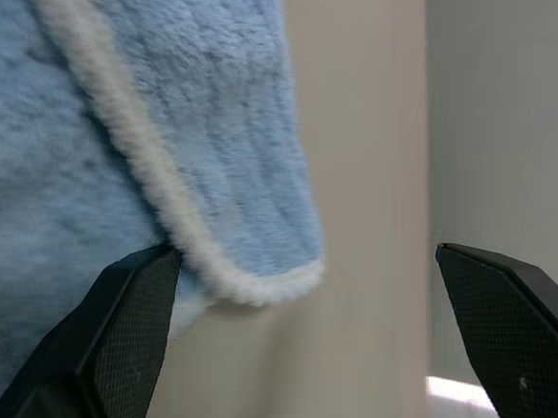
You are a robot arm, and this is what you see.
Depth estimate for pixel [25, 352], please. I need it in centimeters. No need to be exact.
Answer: Around 7 centimeters
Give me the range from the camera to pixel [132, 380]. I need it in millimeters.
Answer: Around 67 millimeters
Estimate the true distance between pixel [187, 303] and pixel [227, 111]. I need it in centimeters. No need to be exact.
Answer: Around 6 centimeters
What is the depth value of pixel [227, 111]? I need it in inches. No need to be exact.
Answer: Around 5 inches
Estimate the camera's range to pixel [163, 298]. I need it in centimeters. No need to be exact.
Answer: Around 8 centimeters
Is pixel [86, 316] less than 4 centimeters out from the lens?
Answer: No
